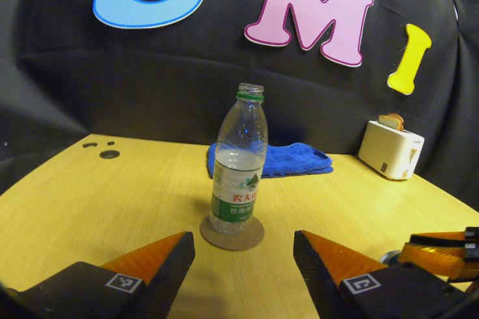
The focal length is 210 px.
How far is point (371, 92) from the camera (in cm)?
60.3
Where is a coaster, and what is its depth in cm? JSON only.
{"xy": [237, 242], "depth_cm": 24.8}
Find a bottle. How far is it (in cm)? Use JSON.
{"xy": [243, 131], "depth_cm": 21.3}
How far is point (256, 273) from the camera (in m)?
0.196
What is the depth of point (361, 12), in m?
0.443
